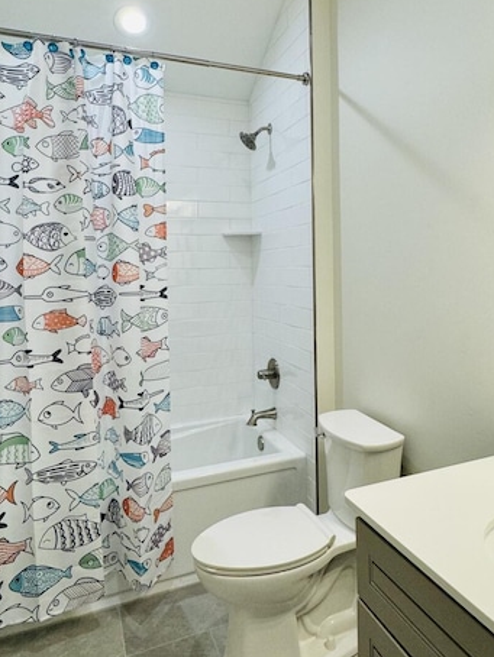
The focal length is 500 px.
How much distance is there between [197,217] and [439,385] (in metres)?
1.82

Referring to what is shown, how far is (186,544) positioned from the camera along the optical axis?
7.49ft

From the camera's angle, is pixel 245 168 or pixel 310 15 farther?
pixel 245 168

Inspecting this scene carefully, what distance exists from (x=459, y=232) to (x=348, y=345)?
818mm

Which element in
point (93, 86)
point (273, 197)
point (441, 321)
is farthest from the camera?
point (273, 197)

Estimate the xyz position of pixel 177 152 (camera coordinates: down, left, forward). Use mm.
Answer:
(-1022, 386, 2810)

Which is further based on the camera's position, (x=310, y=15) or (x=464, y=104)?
(x=310, y=15)

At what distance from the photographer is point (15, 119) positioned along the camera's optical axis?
1807 mm

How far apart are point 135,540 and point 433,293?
4.83ft

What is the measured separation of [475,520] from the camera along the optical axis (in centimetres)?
96

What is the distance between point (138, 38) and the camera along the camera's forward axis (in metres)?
2.33

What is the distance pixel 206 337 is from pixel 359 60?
1.74m

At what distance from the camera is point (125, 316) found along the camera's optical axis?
2.00 m

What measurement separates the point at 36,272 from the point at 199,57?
1.47m

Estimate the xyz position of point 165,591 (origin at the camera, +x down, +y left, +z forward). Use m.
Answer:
(1.06, 0.32, 2.26)

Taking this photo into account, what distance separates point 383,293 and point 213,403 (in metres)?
1.50

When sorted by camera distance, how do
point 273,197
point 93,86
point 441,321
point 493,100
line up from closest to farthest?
point 493,100
point 441,321
point 93,86
point 273,197

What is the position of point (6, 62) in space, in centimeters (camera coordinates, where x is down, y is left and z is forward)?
(-96, 85, 178)

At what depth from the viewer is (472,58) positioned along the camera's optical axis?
1292mm

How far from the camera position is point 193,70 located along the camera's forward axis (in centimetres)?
260

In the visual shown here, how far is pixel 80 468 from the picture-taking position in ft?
6.53

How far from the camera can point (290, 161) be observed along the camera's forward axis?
239 centimetres
